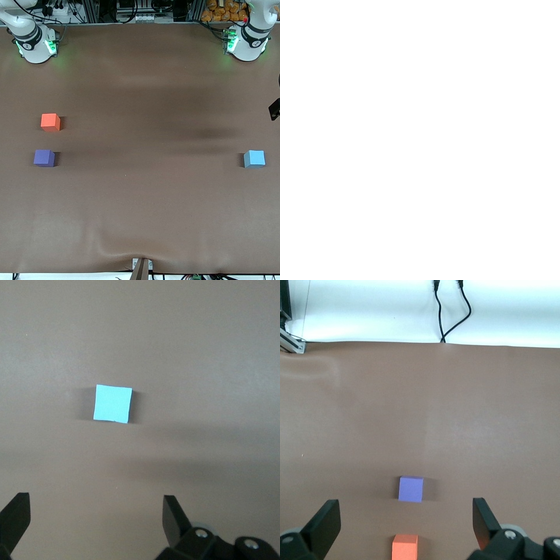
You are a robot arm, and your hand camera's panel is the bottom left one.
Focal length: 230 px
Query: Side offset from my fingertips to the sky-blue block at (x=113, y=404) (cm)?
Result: right by 1.4
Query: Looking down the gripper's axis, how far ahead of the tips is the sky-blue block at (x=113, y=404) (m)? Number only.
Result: 0.223
